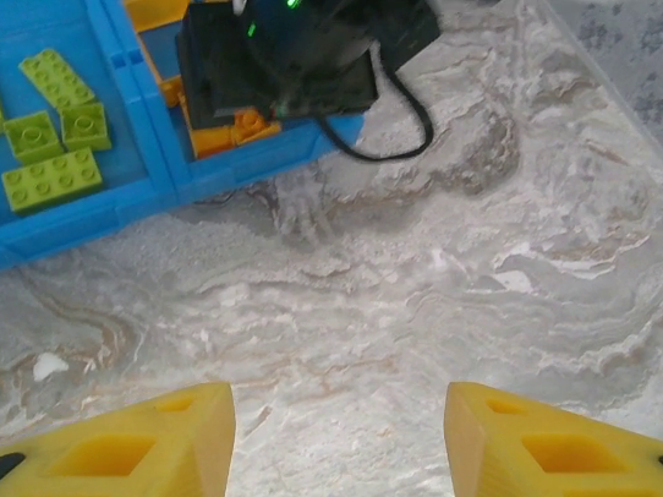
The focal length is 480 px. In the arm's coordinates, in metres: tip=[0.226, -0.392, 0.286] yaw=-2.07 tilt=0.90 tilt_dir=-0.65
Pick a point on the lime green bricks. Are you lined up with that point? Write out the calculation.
Lime green bricks: at (39, 131)
Where the gripper would land if lowered straight down: (265, 441)
Offset right in the picture ≈ -0.187 m
Offset up in the picture ≈ 0.212 m
Picture right, in the arm's axes = (cos(yaw), sin(yaw)) = (cos(-2.07), sin(-2.07)) = (-0.479, -0.878)
Picture up, in the arm's axes = (-sin(yaw), cos(yaw)) = (0.878, -0.479)
Move = offset right · picture right + offset up · picture up = -0.187 · (-0.479, -0.878) + 0.212 · (0.878, -0.479) = (0.276, 0.063) m
Target = tip + move = (0.226, -0.392) + (0.276, 0.063) = (0.502, -0.329) m
Distance to move = √(0.276² + 0.063²) = 0.283 m
Lined up (within 0.02 m)? 0.283 ≥ 0.02, so no
